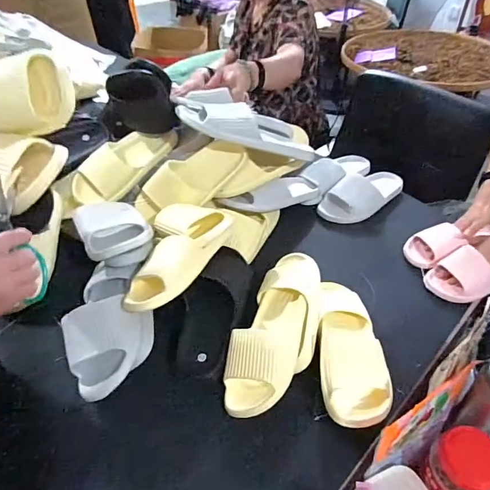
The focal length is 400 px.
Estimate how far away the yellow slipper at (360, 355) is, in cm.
68.3
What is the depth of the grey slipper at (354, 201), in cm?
102.0
